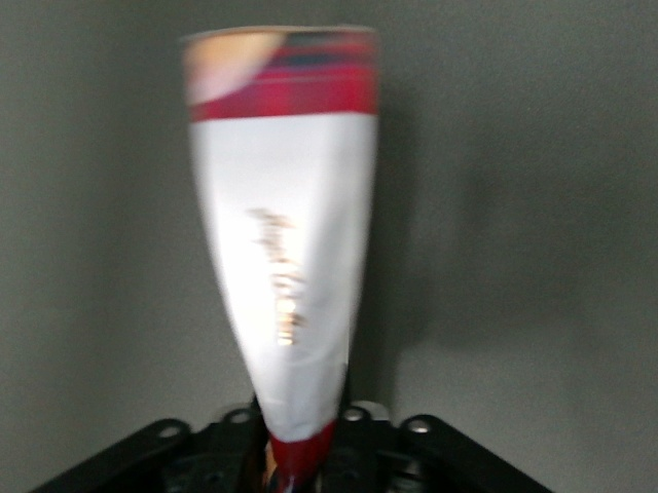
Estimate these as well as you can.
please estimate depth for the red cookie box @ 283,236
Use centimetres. 10.0 centimetres
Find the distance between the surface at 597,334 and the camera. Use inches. 6.3 inches
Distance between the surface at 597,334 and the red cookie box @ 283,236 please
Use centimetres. 13.8 centimetres
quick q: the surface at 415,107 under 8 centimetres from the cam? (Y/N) N
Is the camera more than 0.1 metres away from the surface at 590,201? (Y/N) Y
